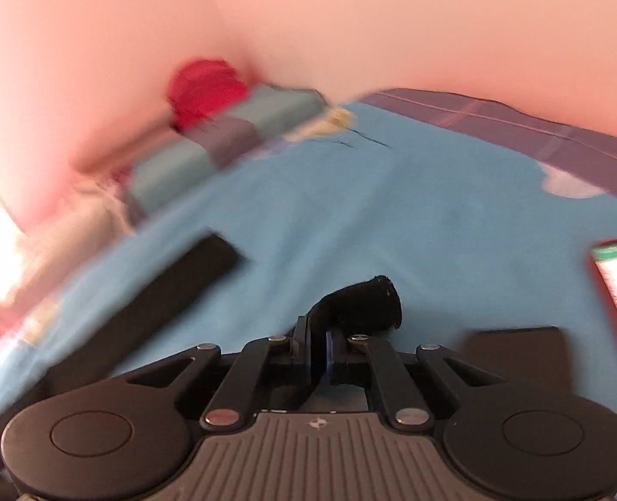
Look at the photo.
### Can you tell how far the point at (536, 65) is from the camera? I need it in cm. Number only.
33.5

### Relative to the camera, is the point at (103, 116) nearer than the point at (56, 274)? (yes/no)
no

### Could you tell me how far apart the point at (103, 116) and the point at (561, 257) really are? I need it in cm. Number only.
160.6

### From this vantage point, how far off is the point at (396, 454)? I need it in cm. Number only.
4.6

